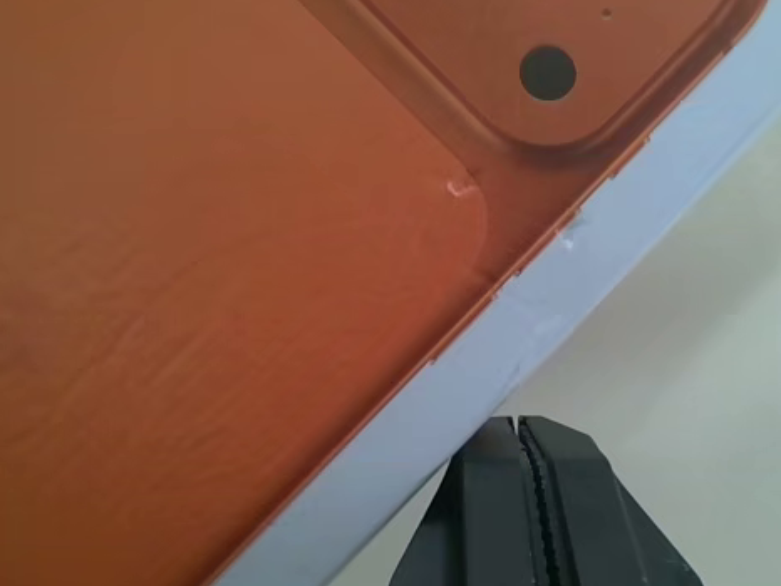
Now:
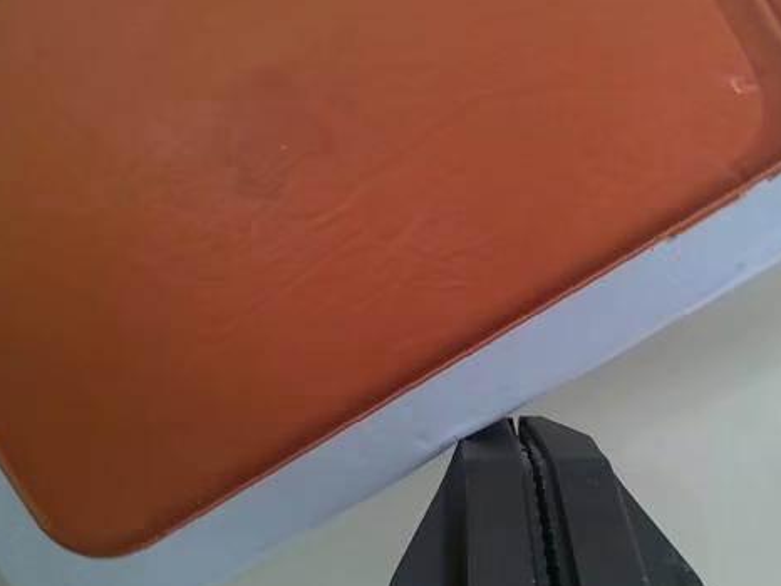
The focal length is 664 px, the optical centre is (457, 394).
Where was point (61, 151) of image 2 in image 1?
out of view
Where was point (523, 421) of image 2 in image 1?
on the gripper
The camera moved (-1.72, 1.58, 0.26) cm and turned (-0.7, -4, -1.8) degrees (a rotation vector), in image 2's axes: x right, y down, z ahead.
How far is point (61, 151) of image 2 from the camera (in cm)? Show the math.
Match in image 1: out of view, so can't triangulate
Depth by eye ≈ 9.4 cm
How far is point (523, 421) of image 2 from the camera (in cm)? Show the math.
Match in image 1: it moves with the camera, so can't triangulate
Depth by eye ≈ 9.9 cm
